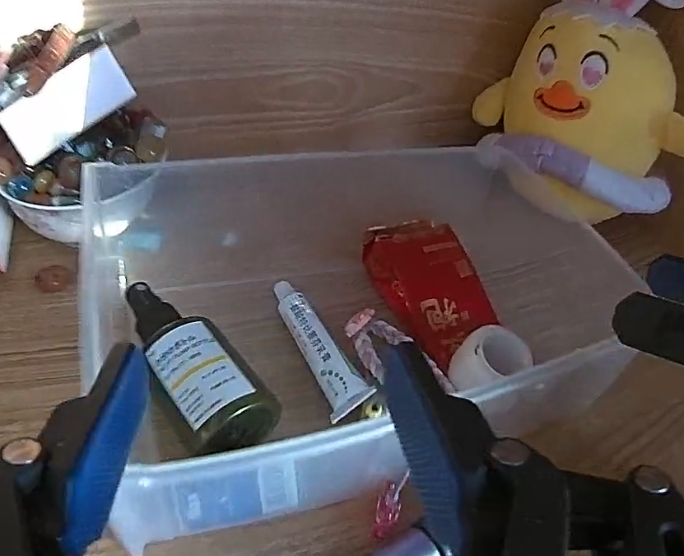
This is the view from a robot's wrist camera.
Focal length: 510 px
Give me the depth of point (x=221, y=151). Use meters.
0.363 meters

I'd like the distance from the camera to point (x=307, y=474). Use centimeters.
15.5 centimeters

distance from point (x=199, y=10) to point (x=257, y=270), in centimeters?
17.5 centimeters

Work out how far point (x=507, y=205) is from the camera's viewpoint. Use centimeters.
31.9 centimeters

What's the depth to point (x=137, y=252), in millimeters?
259 millimeters

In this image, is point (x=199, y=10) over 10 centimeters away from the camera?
Yes

